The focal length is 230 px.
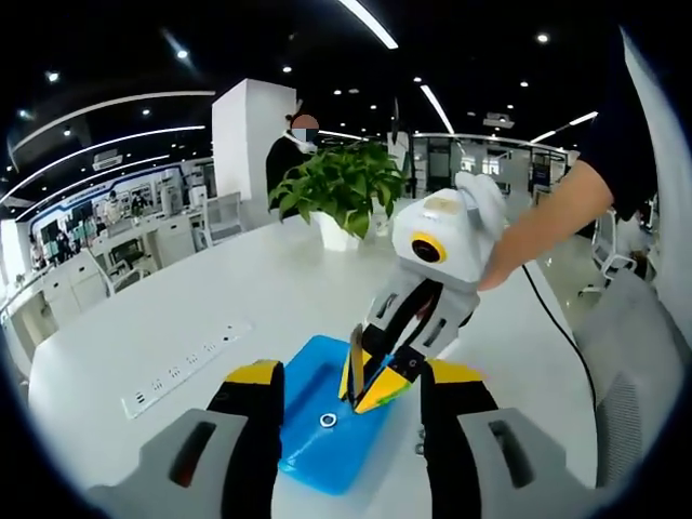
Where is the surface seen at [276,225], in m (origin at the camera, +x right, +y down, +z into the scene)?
(-0.380, -0.182, 1.121)

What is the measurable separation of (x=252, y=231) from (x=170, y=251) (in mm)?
1648

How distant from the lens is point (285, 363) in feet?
0.969

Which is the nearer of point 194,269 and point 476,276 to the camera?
point 476,276

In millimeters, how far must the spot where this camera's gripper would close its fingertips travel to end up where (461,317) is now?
92

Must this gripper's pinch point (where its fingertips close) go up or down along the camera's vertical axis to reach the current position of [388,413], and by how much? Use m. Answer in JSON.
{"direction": "down", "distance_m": 0.115}

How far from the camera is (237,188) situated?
9.360ft

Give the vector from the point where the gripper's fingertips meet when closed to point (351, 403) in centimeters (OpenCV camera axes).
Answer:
(-0.2, 5.4, 3.9)

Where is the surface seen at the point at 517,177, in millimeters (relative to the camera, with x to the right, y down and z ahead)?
(4267, -2119, 4404)

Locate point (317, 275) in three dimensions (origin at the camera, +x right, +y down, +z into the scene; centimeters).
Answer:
(-8.2, 3.6, 56.1)

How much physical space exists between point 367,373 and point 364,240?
638 mm

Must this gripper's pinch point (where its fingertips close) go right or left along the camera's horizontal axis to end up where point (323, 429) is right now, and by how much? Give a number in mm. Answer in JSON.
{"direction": "left", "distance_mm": 32}

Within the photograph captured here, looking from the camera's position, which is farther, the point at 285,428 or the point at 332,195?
the point at 332,195

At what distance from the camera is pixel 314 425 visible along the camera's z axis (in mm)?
202

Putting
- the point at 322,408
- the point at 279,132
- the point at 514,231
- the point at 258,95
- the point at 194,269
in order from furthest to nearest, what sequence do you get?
the point at 279,132 → the point at 258,95 → the point at 194,269 → the point at 322,408 → the point at 514,231

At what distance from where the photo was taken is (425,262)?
0.542 ft

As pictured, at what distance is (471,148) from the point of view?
187.85 inches

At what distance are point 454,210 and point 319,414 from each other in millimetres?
247

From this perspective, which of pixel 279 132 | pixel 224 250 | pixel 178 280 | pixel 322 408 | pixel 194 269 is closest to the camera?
pixel 322 408

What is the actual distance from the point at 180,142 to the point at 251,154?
10.242 feet

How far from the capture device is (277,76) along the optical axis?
246.5 cm

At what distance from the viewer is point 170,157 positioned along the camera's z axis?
3.890m

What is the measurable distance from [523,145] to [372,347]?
21.495ft

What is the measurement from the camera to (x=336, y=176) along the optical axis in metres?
0.566

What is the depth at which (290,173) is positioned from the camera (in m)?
0.677

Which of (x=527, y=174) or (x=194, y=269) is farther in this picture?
(x=527, y=174)

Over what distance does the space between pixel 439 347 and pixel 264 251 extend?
71.1 centimetres
